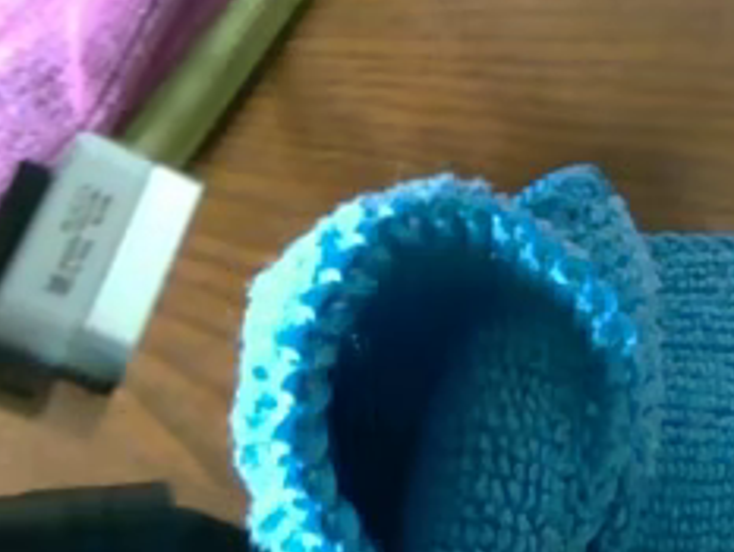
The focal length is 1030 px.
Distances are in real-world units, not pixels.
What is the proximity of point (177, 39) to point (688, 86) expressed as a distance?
0.513ft

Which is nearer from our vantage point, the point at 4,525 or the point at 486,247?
the point at 486,247

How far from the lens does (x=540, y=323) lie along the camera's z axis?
8.9 cm

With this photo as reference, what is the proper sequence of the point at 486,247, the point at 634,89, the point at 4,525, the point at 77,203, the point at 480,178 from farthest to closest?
the point at 480,178 → the point at 634,89 → the point at 77,203 → the point at 4,525 → the point at 486,247

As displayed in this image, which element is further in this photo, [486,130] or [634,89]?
[486,130]

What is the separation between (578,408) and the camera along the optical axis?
0.088 meters

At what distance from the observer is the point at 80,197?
0.171 m

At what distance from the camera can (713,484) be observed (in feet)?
0.418

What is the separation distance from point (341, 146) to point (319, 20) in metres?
0.054

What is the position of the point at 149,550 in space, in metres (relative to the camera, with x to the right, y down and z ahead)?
(-0.028, 0.035, 0.131)

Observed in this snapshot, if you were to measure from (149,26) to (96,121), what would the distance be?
1.26 inches

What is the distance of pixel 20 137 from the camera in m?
0.311

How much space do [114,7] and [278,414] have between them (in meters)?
0.254

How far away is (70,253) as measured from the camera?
6.58 inches

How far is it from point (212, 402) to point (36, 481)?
0.081 metres

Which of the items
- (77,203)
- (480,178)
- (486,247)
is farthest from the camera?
(480,178)

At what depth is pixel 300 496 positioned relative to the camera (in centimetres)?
7.6

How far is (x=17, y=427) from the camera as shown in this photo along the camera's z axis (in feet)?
1.169

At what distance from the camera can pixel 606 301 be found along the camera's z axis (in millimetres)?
87

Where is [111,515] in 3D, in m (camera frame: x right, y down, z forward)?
(-0.032, 0.030, 0.130)

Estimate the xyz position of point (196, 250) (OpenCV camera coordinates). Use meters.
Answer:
(-0.053, -0.008, 0.329)

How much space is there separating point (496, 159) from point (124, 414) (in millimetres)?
143

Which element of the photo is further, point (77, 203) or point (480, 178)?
point (480, 178)
